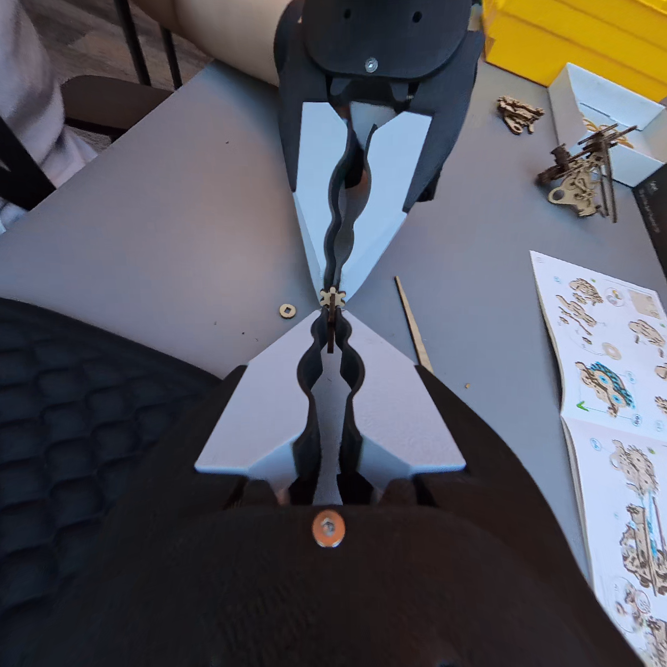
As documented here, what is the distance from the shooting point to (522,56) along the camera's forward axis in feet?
1.334

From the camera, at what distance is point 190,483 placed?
0.061 metres

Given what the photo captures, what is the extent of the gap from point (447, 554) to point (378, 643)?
16 mm

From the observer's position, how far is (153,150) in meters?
0.209

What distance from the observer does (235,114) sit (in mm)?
246

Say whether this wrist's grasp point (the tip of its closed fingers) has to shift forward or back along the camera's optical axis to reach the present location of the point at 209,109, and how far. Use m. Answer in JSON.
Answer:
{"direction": "forward", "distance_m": 0.088}

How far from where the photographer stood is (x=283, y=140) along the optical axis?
14.4 cm

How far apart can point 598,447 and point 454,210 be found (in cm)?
21.4

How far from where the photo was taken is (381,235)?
14.4cm

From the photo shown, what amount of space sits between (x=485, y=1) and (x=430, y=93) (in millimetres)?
548

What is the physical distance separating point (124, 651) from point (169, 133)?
288 millimetres

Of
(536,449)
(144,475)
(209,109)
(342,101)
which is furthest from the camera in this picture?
(209,109)

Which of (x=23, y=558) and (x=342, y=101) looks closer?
(x=23, y=558)

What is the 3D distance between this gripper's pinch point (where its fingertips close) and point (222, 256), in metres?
0.088

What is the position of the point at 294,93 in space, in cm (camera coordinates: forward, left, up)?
(13.8, 1.9, 11.8)

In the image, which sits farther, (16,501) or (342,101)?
(342,101)

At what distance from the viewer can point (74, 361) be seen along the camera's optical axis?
12.5cm

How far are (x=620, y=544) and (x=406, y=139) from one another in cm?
25.4

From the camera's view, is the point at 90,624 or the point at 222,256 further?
the point at 222,256

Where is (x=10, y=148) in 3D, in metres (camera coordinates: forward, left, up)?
(0.161, 0.185, 0.106)

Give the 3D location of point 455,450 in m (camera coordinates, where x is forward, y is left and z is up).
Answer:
(0.067, -0.029, -0.028)

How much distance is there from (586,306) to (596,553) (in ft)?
0.607

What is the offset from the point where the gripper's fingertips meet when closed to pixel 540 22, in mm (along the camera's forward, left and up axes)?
(220, -278, 402)

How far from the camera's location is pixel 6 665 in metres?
0.087

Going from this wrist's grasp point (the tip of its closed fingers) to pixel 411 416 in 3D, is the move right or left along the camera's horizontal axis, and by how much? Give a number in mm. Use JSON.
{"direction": "right", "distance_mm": 23}

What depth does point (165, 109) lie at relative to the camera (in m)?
0.230

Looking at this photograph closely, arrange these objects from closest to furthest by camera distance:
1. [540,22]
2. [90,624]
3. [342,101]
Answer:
1. [90,624]
2. [342,101]
3. [540,22]
